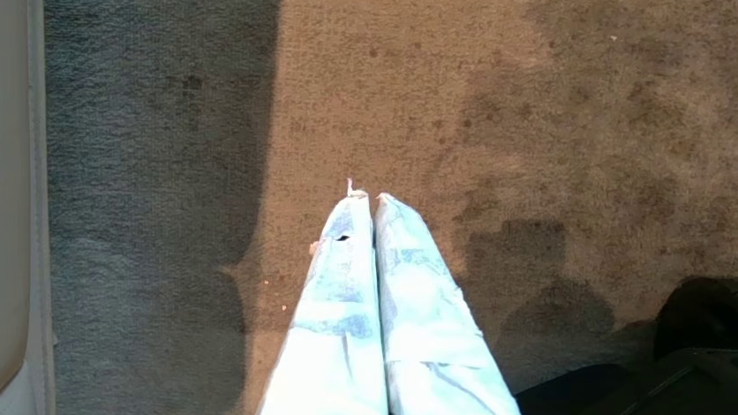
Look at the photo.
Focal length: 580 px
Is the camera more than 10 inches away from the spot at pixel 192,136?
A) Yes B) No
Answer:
A) Yes
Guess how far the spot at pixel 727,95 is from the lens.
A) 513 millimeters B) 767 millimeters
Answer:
A) 513 millimeters
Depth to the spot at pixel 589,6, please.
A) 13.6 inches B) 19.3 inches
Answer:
B) 19.3 inches
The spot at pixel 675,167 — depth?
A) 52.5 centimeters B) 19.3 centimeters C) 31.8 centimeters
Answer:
A) 52.5 centimeters
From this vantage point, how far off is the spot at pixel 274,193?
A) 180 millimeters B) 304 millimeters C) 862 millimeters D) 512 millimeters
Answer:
D) 512 millimeters
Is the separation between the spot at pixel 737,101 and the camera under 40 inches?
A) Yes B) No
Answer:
A) Yes
